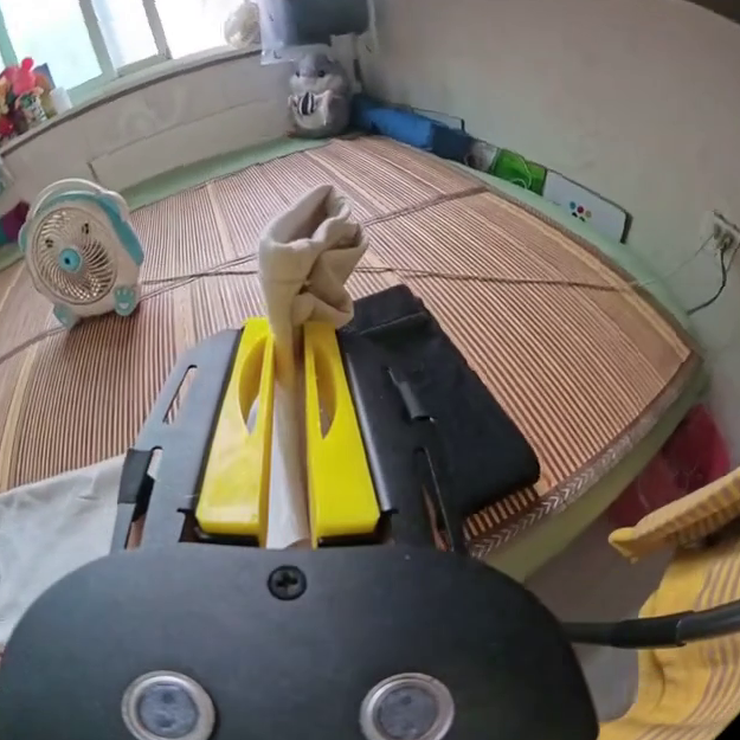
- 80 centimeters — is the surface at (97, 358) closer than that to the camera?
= yes
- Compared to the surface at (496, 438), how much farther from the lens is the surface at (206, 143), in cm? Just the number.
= 75.6
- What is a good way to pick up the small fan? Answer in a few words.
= Lift it by its top handle.
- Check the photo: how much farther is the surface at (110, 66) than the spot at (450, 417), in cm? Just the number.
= 36.8
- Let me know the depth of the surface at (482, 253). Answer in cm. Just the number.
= 64.8
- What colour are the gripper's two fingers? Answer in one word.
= Yellow
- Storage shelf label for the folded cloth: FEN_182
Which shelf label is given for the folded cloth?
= The folded cloth's shelf label is FEN_182.
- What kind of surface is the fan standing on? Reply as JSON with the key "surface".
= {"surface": "woven slatted mat"}
